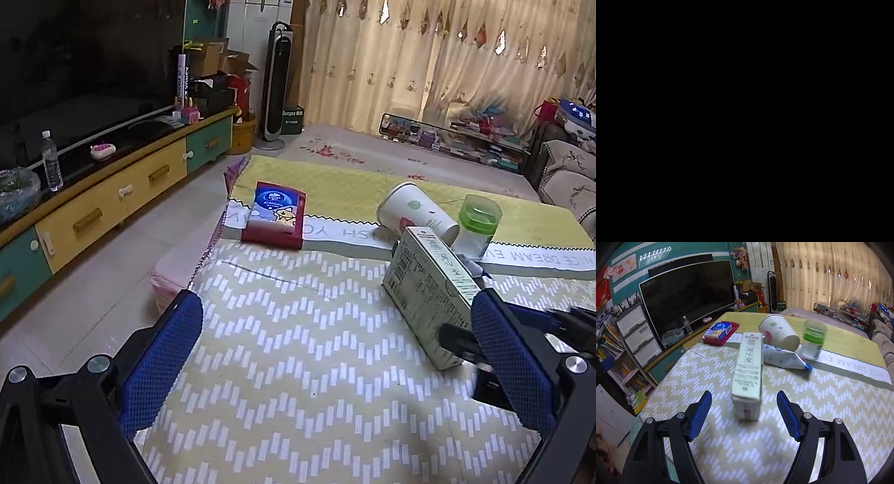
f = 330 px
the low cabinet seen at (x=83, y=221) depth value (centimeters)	119
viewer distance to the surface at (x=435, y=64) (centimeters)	239
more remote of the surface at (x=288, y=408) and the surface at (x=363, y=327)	surface at (x=363, y=327)
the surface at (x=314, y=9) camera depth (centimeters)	234
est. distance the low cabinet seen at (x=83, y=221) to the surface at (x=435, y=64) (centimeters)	281
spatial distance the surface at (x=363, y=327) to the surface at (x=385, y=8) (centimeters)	285
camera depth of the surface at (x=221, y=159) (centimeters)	221
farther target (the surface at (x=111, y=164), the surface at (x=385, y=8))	surface at (x=385, y=8)
